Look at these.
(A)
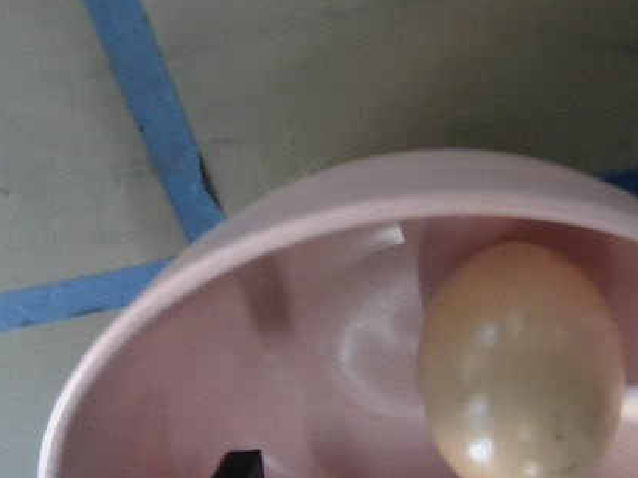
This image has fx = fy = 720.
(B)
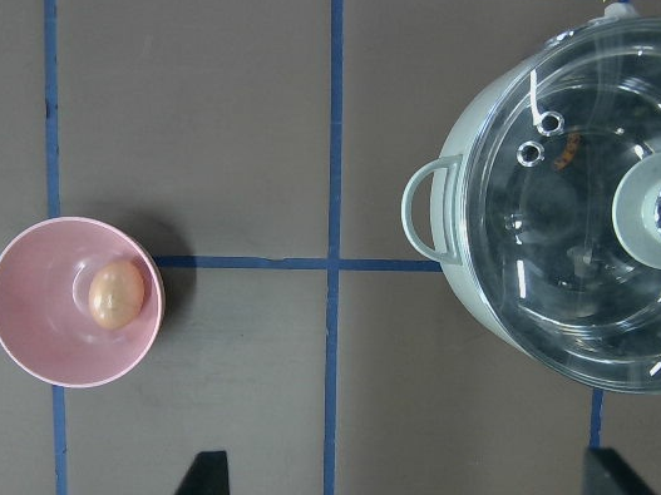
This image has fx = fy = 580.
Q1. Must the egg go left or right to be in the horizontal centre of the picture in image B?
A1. right

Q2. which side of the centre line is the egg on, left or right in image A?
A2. right

